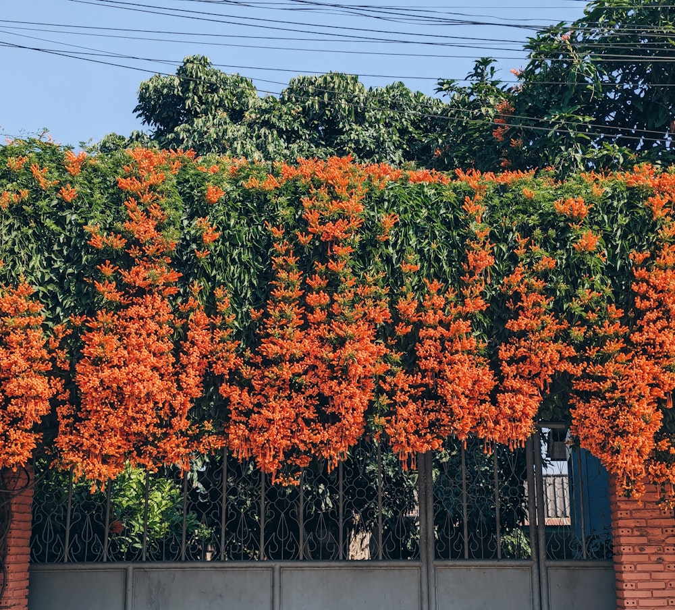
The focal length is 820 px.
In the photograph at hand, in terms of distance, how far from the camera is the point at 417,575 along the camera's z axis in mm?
7828

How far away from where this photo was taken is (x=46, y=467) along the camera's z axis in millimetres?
7965

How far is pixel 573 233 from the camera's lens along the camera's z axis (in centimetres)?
745

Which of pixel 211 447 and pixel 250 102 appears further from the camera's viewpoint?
pixel 250 102

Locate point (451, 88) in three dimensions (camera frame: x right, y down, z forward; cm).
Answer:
(188, -358, 1352)

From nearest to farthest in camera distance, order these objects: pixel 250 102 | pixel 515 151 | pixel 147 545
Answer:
pixel 147 545
pixel 515 151
pixel 250 102

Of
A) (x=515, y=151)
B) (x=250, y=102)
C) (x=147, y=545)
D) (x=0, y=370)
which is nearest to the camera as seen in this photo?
(x=0, y=370)

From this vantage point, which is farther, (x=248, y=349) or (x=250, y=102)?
(x=250, y=102)

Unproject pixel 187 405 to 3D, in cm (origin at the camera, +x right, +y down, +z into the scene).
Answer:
(-127, 85, 695)

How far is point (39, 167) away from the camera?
7.56 metres

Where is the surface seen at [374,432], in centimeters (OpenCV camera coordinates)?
(33, 112, 718)

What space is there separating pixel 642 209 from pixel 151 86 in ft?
34.4

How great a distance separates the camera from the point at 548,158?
11125 millimetres

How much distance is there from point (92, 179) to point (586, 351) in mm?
4726

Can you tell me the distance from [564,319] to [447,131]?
678 centimetres

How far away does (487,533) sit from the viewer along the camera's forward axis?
8.56 metres

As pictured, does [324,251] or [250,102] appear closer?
[324,251]

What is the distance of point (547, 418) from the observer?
764 cm

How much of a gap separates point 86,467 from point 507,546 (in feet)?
14.9

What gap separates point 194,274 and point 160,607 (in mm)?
3227

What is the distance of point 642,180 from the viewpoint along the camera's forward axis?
299 inches

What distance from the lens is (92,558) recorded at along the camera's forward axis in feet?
27.1

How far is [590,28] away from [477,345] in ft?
21.4
